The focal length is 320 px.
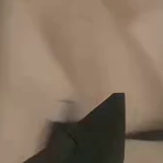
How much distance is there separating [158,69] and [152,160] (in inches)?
2.07

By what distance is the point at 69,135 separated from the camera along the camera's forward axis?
0.245ft

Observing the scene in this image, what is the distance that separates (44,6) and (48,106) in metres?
0.06

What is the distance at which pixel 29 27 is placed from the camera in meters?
0.20

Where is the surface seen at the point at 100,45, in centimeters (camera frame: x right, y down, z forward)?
(1.1, -2.1, 18.4)

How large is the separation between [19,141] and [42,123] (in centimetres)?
2.4

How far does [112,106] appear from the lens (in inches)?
3.58

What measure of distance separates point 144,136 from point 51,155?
12.2cm

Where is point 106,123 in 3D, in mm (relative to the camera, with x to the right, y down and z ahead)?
(6, 10, 80)

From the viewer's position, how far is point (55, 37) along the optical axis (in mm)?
197

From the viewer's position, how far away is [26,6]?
0.667 feet

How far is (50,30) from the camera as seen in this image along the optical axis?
19.8cm

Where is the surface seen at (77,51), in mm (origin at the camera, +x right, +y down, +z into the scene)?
(-2, -18, 192)

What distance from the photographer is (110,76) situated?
0.18 metres

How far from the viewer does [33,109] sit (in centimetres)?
21.5

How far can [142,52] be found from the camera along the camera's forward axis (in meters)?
0.17
